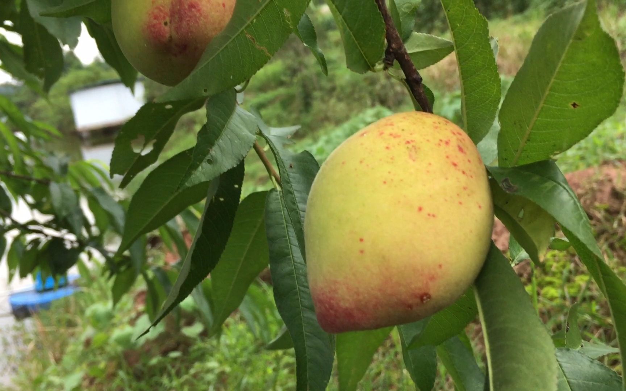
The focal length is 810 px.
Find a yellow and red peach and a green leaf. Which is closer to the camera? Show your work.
Yellow and red peach: at (397, 223), depth ≈ 23.6 cm
Green leaf: at (295, 299), depth ≈ 30.5 cm
Depths: 23.6 < 30.5
Closer to the camera: yellow and red peach
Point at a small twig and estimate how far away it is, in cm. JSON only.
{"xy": [266, 163], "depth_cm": 34.8}
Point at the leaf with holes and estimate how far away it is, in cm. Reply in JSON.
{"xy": [208, 239], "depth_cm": 29.8}
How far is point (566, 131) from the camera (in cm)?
25.5
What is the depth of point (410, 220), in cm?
23.7
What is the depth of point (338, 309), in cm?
24.1
